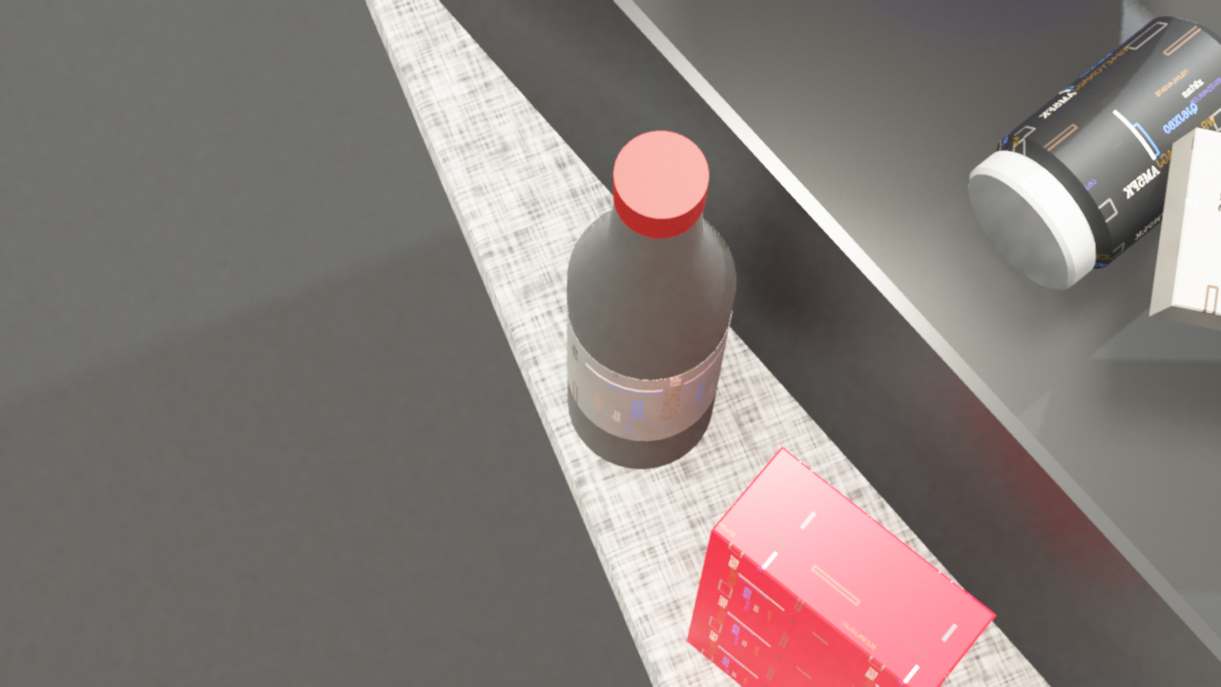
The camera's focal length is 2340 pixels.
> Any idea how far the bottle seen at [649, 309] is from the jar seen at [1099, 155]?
approximately 22.7 centimeters
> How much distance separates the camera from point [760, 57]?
approximately 100.5 centimeters
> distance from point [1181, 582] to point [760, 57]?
approximately 28.2 centimeters
